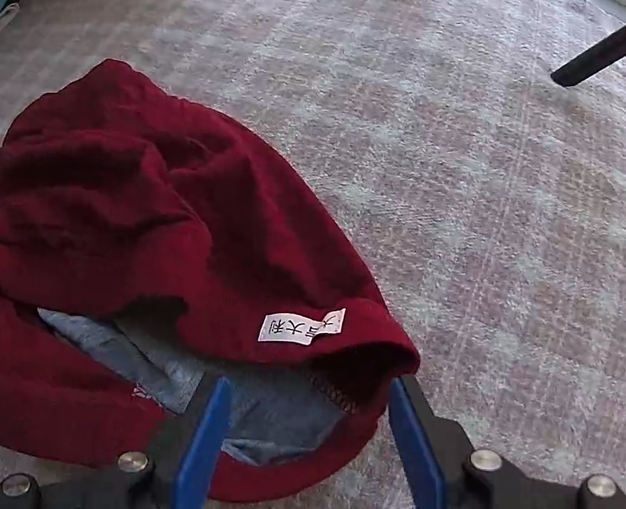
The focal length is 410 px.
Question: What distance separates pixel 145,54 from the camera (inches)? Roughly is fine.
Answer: 10 in

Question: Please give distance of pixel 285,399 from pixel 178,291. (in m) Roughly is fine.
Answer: 0.06 m

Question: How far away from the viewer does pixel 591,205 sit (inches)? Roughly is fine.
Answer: 7 in

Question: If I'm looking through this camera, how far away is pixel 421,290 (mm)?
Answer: 169 mm

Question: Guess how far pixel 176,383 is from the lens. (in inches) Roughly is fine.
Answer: 6 in

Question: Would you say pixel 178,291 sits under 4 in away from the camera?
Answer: nope

